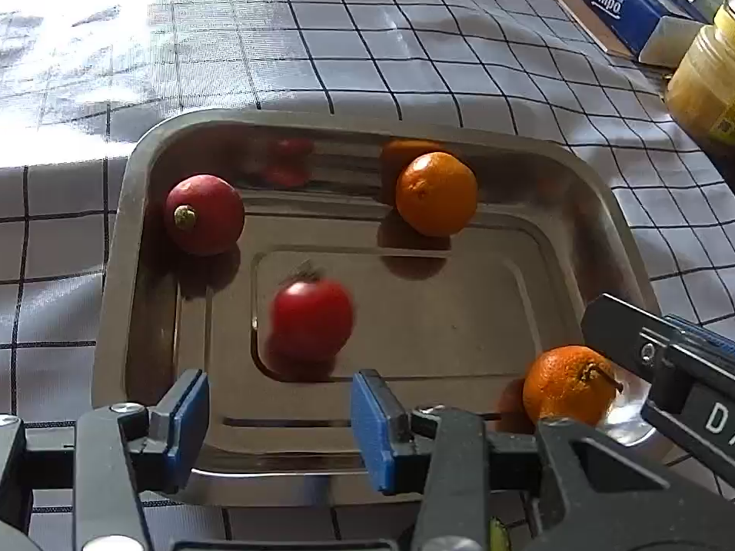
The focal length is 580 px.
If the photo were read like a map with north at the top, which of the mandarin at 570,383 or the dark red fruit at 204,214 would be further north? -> the dark red fruit
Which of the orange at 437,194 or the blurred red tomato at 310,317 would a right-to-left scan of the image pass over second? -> the blurred red tomato
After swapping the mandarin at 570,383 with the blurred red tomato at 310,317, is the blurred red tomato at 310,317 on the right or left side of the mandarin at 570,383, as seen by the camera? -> right
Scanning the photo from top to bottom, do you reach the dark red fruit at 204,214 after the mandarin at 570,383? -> no
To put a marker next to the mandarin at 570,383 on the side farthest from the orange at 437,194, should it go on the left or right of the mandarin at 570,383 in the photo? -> right
